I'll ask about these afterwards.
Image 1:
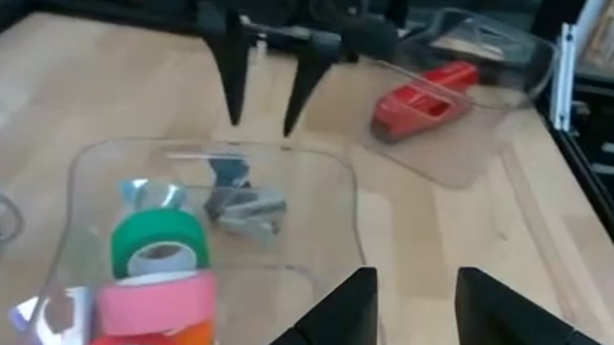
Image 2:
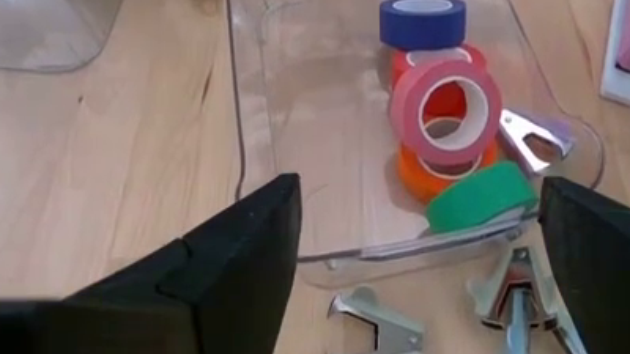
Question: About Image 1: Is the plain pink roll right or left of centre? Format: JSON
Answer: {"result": "left"}

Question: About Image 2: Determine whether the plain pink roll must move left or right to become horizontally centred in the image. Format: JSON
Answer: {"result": "left"}

